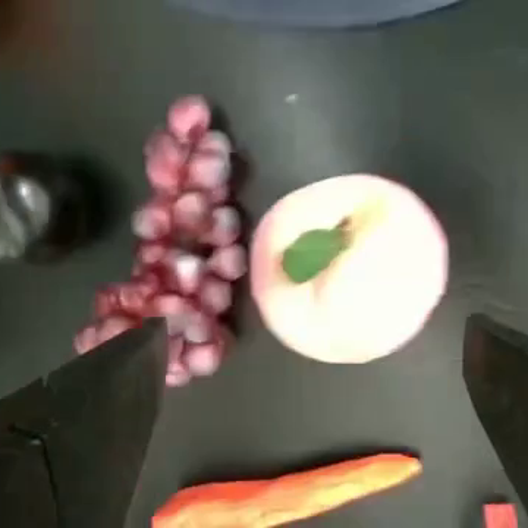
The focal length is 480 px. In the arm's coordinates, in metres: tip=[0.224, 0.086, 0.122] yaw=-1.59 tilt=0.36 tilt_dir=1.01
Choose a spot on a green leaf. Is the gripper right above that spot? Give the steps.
Green leaf: at (313, 255)
Spot straight below the gripper: (359, 291)
Gap right in the picture ≈ -0.015 m
Gap up in the picture ≈ 0.012 m
Picture right, in the arm's axes = (cos(yaw), sin(yaw)) = (cos(-1.59), sin(-1.59)) = (-0.019, -1.000)
Picture up, in the arm's axes = (-sin(yaw), cos(yaw)) = (1.000, -0.019)
Move = gap right × picture right + gap up × picture up = -0.015 × (-0.019, -1.000) + 0.012 × (1.000, -0.019) = (0.012, 0.015) m
Goal = tip + move = (0.224, 0.086) + (0.012, 0.015) = (0.236, 0.101) m
Length of the move = √(0.012² + 0.015²) = 0.019 m
Lined up (within 0.02 m)? 0.019 < 0.02, so yes
